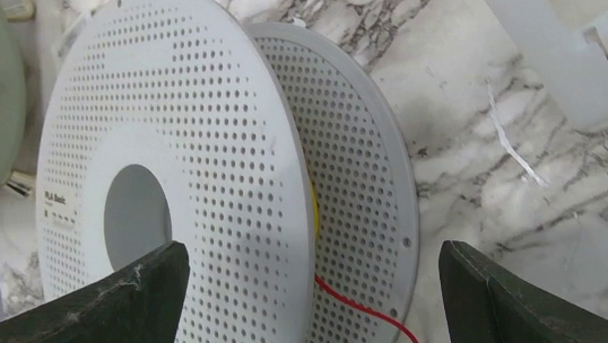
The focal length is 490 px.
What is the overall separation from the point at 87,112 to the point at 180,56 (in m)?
0.07

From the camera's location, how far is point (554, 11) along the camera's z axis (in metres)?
0.11

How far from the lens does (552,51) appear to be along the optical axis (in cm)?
11.2

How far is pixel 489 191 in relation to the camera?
6.82 inches

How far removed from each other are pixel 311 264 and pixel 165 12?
113mm

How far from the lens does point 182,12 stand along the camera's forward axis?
18.3 centimetres

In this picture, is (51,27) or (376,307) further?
(51,27)

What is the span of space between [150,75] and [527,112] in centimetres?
14.2

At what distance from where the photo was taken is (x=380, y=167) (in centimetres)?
20.4

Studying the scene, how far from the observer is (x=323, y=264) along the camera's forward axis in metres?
0.22

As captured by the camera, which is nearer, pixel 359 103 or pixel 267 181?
pixel 267 181

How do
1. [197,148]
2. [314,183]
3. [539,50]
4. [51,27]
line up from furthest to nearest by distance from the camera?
1. [51,27]
2. [314,183]
3. [197,148]
4. [539,50]

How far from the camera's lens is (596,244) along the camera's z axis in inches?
5.88

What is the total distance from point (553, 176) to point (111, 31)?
0.614ft

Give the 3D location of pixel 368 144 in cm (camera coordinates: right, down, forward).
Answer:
(2.8, -1.1, 20.8)

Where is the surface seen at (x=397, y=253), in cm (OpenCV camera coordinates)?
(3.9, 3.4, 19.9)

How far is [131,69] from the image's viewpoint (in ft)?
0.68
